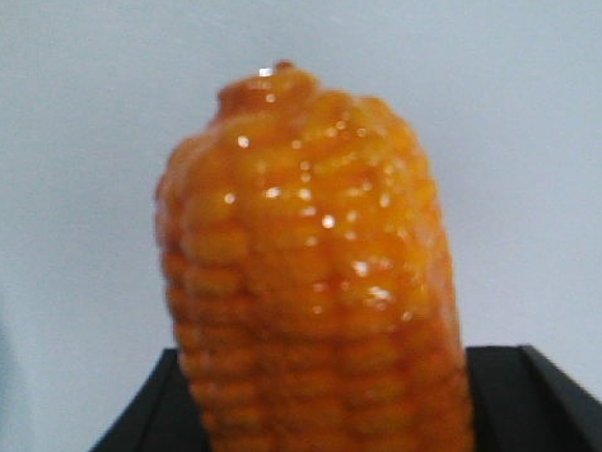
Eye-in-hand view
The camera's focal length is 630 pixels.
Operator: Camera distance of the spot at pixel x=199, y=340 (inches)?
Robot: about 3.4 inches
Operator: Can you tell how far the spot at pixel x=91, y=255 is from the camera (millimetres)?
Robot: about 238 millimetres
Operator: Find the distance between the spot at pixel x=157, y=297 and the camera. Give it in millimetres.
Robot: about 237 millimetres
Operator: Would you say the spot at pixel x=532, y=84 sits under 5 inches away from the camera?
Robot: nope
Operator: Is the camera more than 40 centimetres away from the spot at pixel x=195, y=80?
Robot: nope
